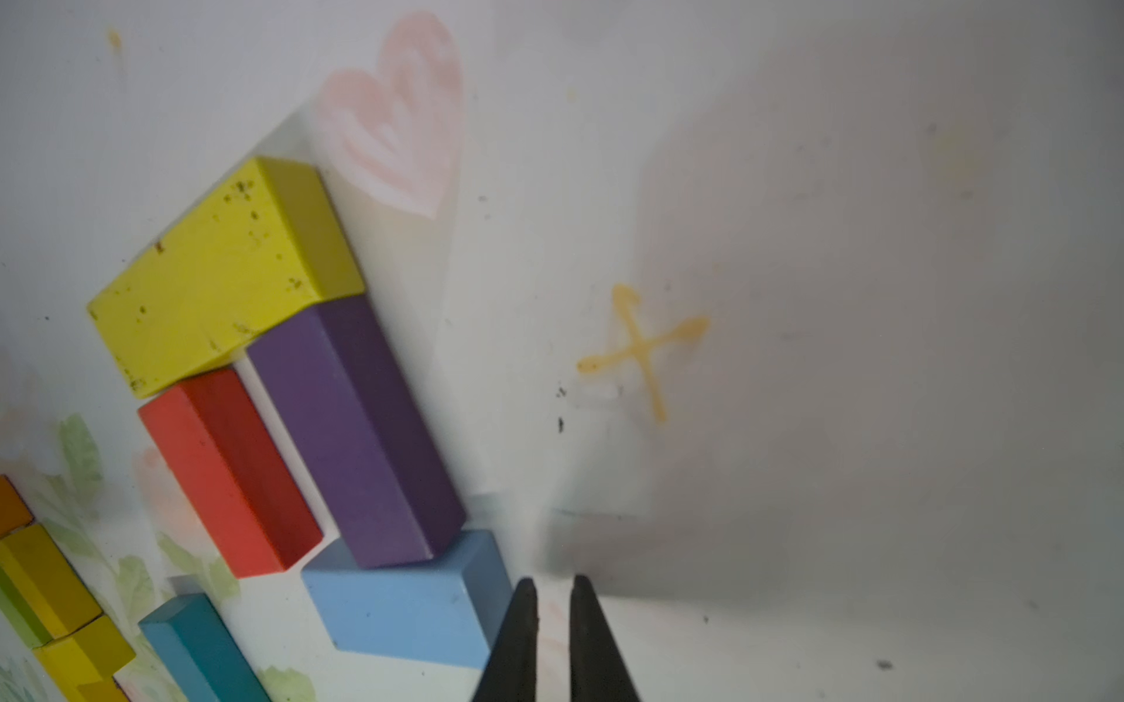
Before I do anything, I need to know how wide the purple block located at 325,364 is. Use mm. Answer: My estimate is 32 mm.
Measure longest side of the red block located at 205,425. Use mm. Answer: It's about 60 mm long.
Tell me the actual length of the purple block located at 325,364. Use mm. Answer: Somewhere around 61 mm.
Depth of the purple block located at 325,364 from the viewer in mm? Answer: Depth: 89 mm.
